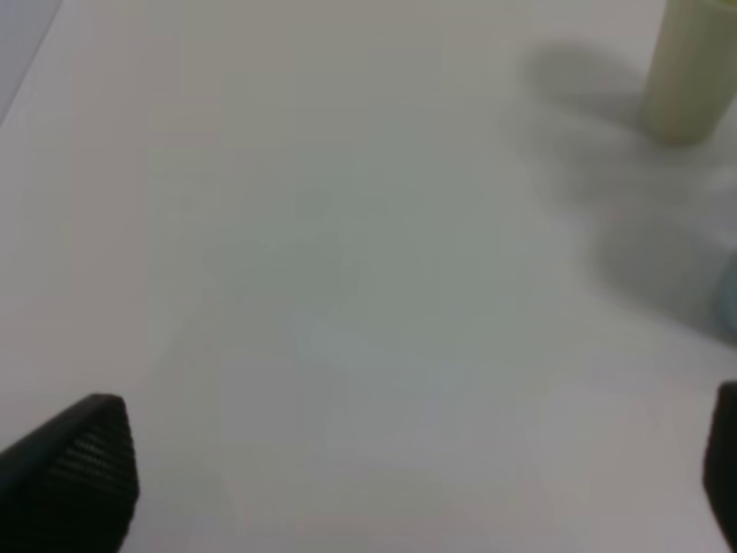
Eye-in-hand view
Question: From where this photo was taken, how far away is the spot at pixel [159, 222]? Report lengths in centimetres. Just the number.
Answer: 42.0

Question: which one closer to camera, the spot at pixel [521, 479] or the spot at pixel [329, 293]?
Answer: spot at pixel [521, 479]

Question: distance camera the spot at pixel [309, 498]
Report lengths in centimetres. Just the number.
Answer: 31.2

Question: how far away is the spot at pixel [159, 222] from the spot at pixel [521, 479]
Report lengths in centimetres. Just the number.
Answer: 25.1

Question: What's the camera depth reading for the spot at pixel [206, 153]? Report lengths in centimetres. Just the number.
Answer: 45.5

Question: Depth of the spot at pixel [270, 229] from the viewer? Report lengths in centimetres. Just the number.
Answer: 41.3

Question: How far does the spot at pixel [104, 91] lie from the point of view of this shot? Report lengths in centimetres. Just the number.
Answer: 49.9

